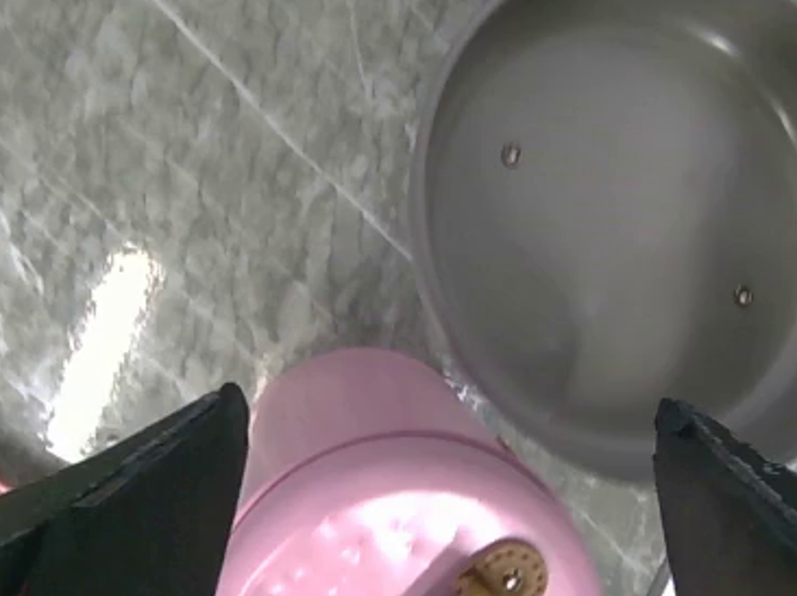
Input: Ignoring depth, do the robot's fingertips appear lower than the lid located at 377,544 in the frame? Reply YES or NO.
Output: NO
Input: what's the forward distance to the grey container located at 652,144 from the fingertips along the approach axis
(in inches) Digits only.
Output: 2.9
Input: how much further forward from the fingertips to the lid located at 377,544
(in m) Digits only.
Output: 0.007
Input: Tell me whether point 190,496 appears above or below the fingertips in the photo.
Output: below
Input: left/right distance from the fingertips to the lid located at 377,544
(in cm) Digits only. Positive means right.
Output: -2.0
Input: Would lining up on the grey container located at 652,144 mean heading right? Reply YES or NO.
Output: YES
